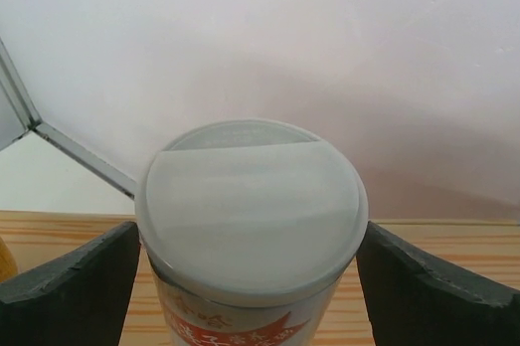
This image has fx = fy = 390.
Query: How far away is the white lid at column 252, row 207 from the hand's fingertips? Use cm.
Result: 4.7 cm
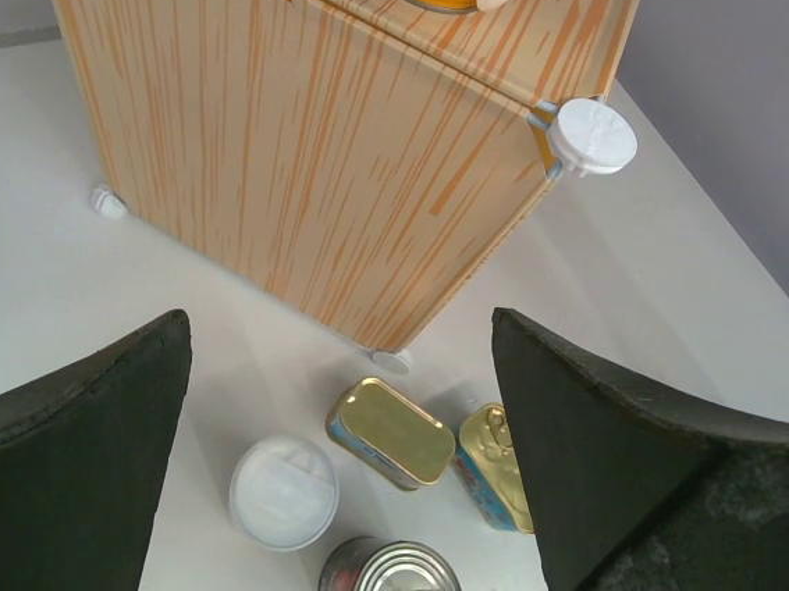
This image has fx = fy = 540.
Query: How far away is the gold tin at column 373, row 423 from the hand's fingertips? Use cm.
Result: 30.0 cm
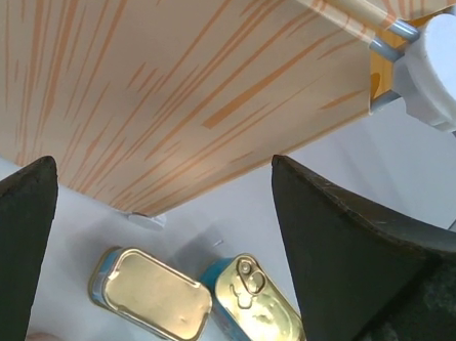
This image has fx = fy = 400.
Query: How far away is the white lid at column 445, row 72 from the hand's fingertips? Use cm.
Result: 9.4 cm
